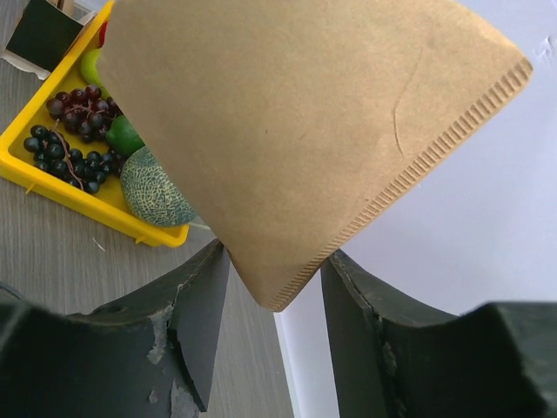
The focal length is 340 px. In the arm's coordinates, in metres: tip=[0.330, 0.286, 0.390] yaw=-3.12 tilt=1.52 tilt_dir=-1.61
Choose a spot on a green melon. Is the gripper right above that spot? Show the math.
Green melon: pixel (155, 200)
Where the gripper would land: (5, 361)
Gap right in the picture: about 0.056 m
Gap up in the picture: about 0.177 m
Picture right, in the arm's axes = (cos(yaw), sin(yaw)) = (cos(-3.12), sin(-3.12)) = (-1.000, -0.022)
Picture up, in the arm's axes = (-sin(yaw), cos(yaw)) = (0.022, -1.000)
Move = gap right * picture right + gap up * picture up = 0.056 * (-1.000, -0.022) + 0.177 * (0.022, -1.000) = (-0.052, -0.178) m
New position = tip + move = (0.330, 0.286) + (-0.052, -0.178) = (0.278, 0.108) m
Distance to move = sqrt((-0.052)^2 + (-0.178)^2) = 0.185 m
Lined up (within 0.02 m)? 0.185 >= 0.02, so no
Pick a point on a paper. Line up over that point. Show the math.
Paper: pixel (292, 117)
Where the gripper would land: (5, 361)
Gap right in the picture: about -0.044 m, after correcting for the viewing angle (in raw pixels, the point is right of the landing spot)
Gap up in the picture: about 0.011 m
Picture right, in the arm's axes = (cos(yaw), sin(yaw)) = (cos(-3.12), sin(-3.12)) = (-1.000, -0.022)
Picture up, in the arm's axes = (-sin(yaw), cos(yaw)) = (0.022, -1.000)
Move = gap right * picture right + gap up * picture up = -0.044 * (-1.000, -0.022) + 0.011 * (0.022, -1.000) = (0.044, -0.010) m
New position = tip + move = (0.330, 0.286) + (0.044, -0.010) = (0.374, 0.276) m
Distance to move = sqrt(0.044^2 + (-0.010)^2) = 0.045 m
Already lined up (within 0.02 m)? 0.045 >= 0.02, so no
